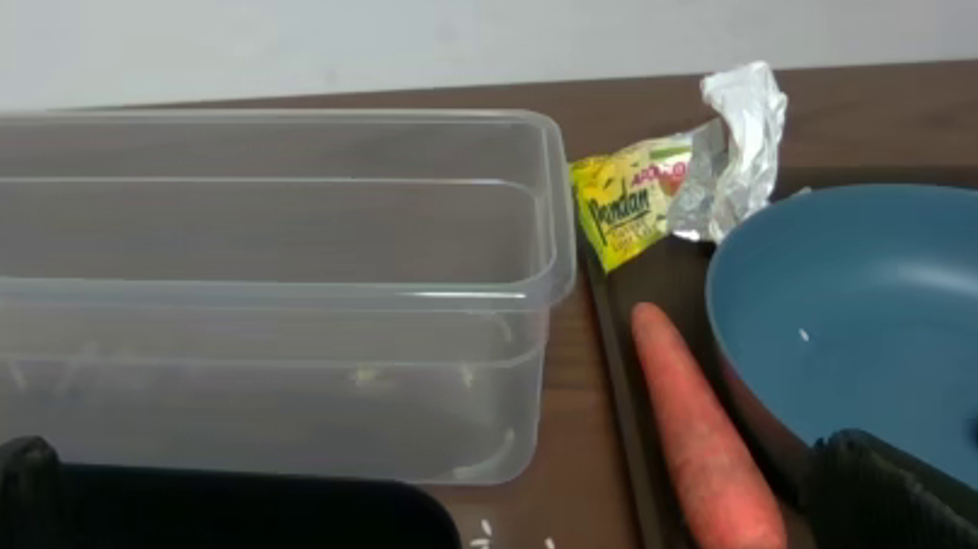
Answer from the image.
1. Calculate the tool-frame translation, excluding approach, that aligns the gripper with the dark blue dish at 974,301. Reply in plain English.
Shift 24.0 centimeters to the right and 12.4 centimeters down.
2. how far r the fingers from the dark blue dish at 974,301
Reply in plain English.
35.0 centimeters, roughly.
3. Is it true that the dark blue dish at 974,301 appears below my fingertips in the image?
No.
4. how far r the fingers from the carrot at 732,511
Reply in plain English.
18.5 centimeters, roughly.
